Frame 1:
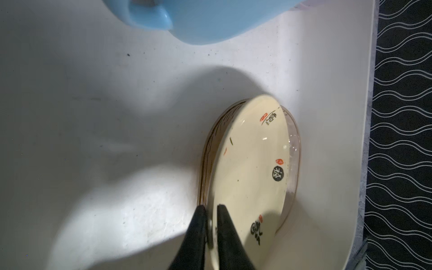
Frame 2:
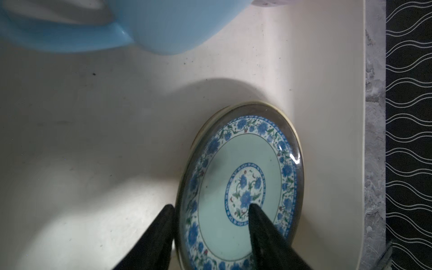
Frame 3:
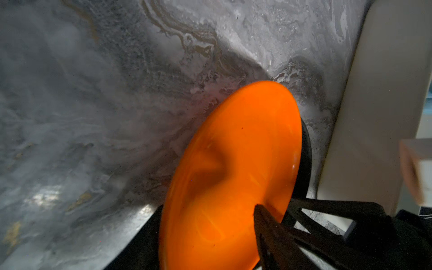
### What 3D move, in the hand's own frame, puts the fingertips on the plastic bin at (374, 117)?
Right 19.3 cm / up 1.6 cm / forward 10.0 cm.

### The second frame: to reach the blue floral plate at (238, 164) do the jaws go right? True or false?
True.

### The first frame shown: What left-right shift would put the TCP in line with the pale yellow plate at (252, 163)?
Right 4.2 cm.

